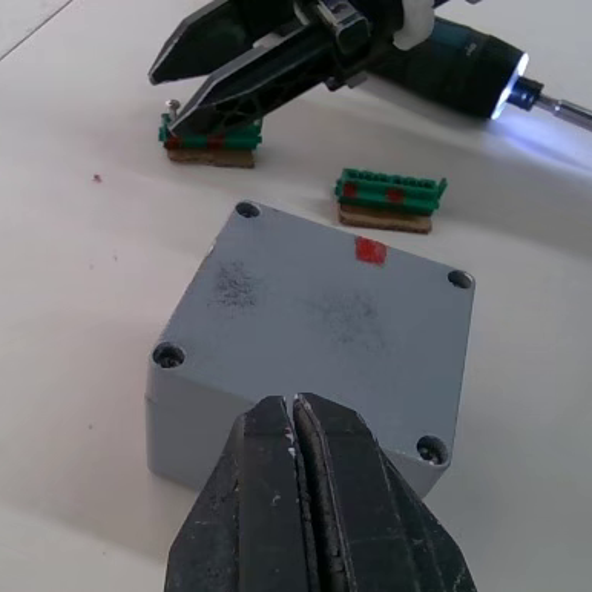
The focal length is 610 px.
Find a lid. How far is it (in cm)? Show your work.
Position in the image: (348, 307)
Edges: (196, 272), (461, 390)
Span in the image = √((461 - 196)² + (390 - 272)²) = 290 px
Actual span ≈ 6.9 cm
Distance = focal length × actual span / span in the image = 610 × 6.9 / 290 = 14.5 cm
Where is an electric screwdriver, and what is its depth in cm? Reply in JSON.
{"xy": [462, 71], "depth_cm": 29.1}
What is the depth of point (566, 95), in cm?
33.6
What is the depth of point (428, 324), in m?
0.151
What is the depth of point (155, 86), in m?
0.278
